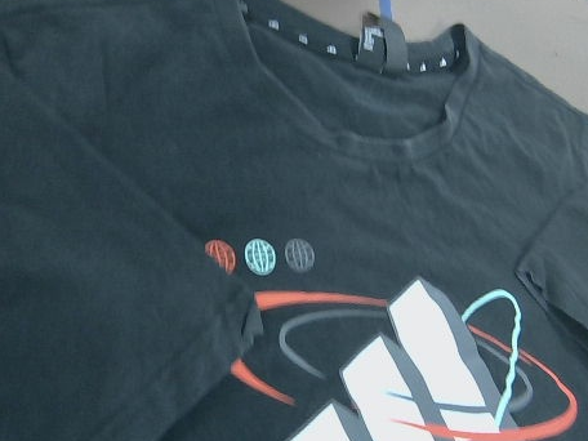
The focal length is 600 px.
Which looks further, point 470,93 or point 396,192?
point 470,93

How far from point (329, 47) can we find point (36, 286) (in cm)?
23.3

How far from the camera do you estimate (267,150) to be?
337mm

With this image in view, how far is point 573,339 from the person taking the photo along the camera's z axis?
40.7cm

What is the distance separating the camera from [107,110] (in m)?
0.304

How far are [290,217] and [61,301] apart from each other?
0.425ft

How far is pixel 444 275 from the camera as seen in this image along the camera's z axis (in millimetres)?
371

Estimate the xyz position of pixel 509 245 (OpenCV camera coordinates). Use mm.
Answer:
(148, 17, 408)

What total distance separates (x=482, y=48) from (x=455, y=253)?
17.1 cm

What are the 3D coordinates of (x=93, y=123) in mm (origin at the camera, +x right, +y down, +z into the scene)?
(-97, -47, 298)

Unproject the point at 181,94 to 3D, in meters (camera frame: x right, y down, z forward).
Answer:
(-0.060, -0.067, 0.326)

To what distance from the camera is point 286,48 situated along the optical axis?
0.372 metres

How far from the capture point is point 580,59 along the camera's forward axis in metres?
0.535

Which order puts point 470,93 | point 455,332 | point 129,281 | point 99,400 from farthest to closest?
1. point 470,93
2. point 455,332
3. point 129,281
4. point 99,400

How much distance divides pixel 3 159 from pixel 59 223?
0.122 ft

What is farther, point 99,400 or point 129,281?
point 129,281

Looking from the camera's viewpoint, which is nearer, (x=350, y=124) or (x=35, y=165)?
(x=35, y=165)

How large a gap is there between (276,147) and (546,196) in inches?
8.83

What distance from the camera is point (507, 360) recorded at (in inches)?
14.70

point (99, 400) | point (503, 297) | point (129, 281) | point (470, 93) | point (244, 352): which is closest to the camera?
point (99, 400)

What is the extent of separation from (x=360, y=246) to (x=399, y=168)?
6.4 cm

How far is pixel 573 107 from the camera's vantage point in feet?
1.620

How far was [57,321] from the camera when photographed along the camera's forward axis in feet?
0.802
